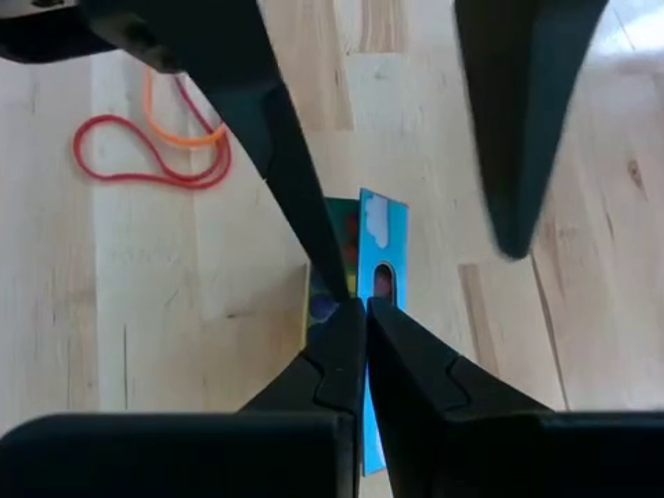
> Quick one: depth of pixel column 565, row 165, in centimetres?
26.4cm from the camera.
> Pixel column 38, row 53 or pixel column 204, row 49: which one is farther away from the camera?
Pixel column 38, row 53, I'd say.
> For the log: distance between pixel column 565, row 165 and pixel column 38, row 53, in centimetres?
Estimated: 26.0cm.
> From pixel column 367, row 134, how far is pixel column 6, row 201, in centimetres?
Somewhere around 17.9cm.
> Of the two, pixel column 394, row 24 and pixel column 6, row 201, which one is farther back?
I'd go with pixel column 394, row 24.
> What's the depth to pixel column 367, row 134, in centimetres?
It's roughly 24.6cm from the lens.
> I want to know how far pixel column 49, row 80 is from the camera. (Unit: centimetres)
That's 22.2cm.
